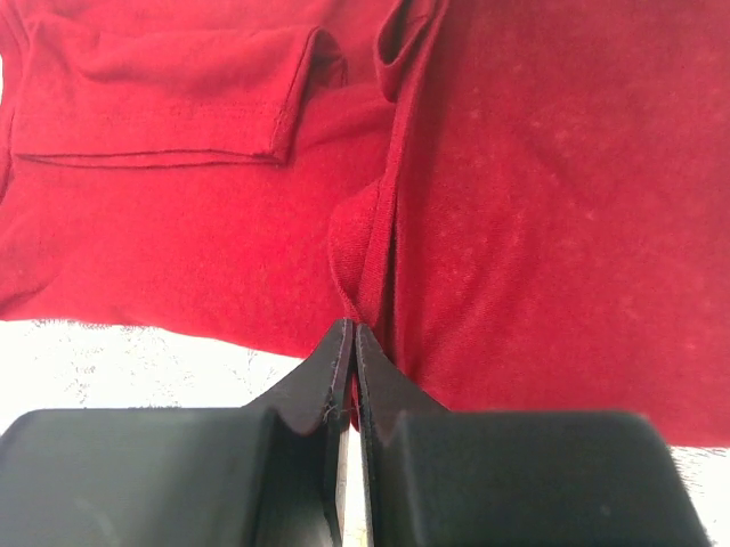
The spot at (209, 129) appears at a camera distance of 8.8 inches.
The spot at (45, 384) appears at a camera distance of 10.6 inches.
The spot at (66, 443) appears at a camera distance of 1.2 inches.
The spot at (88, 82) appears at a camera distance of 10.2 inches.
The spot at (157, 353) appears at a camera distance of 9.6 inches.
The spot at (716, 182) appears at a camera distance of 6.2 inches.
Measured from the camera, the spot at (80, 57) is 10.3 inches away.
The distance separating the spot at (66, 443) and the spot at (157, 353) is roughly 9.1 inches.
